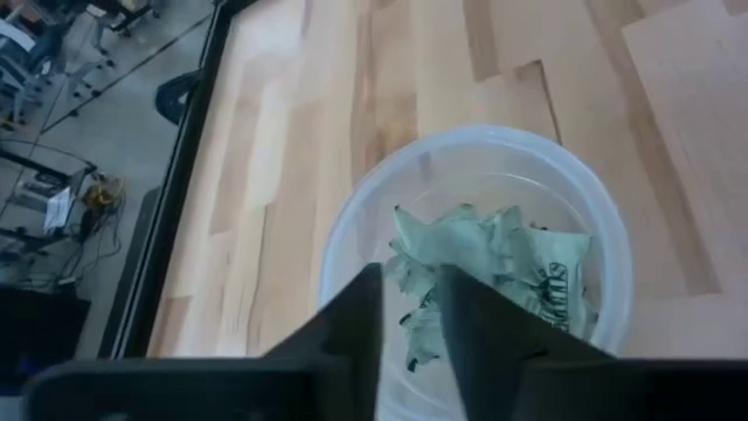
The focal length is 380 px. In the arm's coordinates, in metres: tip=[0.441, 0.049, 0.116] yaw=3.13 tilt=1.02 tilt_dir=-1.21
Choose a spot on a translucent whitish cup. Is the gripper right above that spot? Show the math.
Translucent whitish cup: at (492, 167)
Spot straight below the gripper: (506, 350)
Offset right in the picture: about 0.023 m (measured parallel to the ground, though from here the point appears left of the landing spot)
Offset up in the picture: about 0.051 m
Picture right, in the arm's axes = (cos(yaw), sin(yaw)) = (cos(3.13), sin(3.13)) = (-1.000, 0.012)
Picture up, in the arm's axes = (-sin(yaw), cos(yaw)) = (-0.012, -1.000)
Move = offset right * picture right + offset up * picture up = 0.023 * (-1.000, 0.012) + 0.051 * (-0.012, -1.000) = (-0.024, -0.051) m
New position = tip + move = (0.441, 0.049) + (-0.024, -0.051) = (0.417, -0.002) m
Distance to move = sqrt((-0.024)^2 + (-0.051)^2) = 0.056 m
Lined up (within 0.02 m)? 0.056 >= 0.02, so no
